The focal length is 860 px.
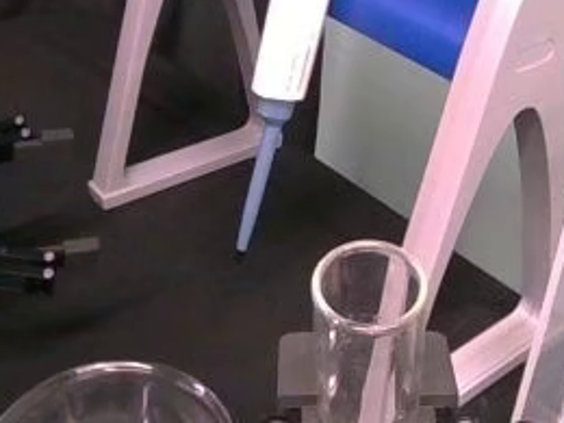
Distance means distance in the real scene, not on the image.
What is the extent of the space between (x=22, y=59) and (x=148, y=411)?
539 mm

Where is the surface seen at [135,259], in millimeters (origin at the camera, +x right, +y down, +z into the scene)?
(-100, 31, 599)

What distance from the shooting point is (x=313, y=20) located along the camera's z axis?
43.0cm

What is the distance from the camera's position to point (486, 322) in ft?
1.863

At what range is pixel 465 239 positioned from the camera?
1.042 metres

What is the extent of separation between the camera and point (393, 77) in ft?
3.365

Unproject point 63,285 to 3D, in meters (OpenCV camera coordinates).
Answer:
(-0.143, 0.047, 0.575)

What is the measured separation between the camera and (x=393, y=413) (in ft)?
0.476

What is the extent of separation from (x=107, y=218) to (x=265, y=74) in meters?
0.235

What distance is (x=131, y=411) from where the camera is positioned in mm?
378

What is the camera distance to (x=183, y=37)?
0.998 metres

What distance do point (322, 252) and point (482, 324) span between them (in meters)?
0.121

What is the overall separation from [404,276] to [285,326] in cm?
41.7

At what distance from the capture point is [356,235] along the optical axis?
63.3 cm

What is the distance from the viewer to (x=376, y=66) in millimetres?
1039

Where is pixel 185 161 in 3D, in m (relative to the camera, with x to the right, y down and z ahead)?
(-0.076, -0.040, 0.678)
